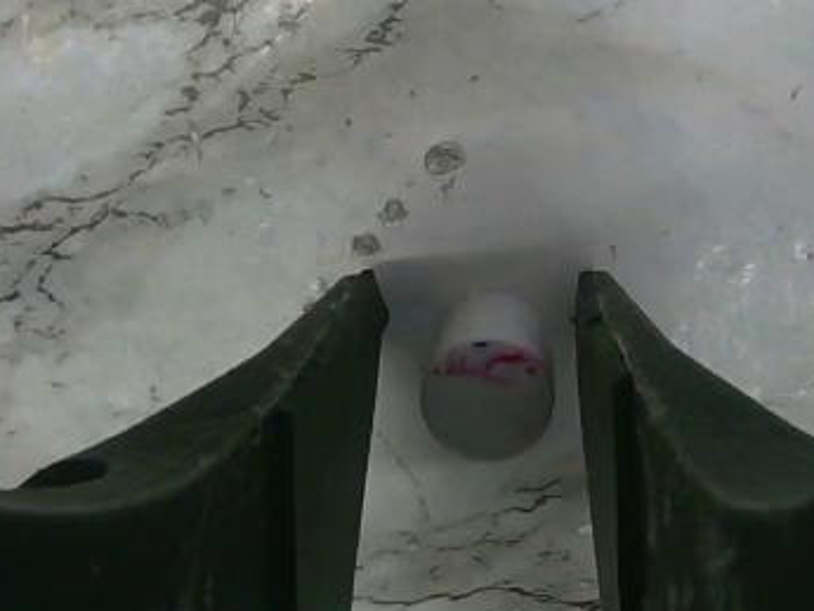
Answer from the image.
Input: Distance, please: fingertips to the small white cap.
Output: 0.7 inches.
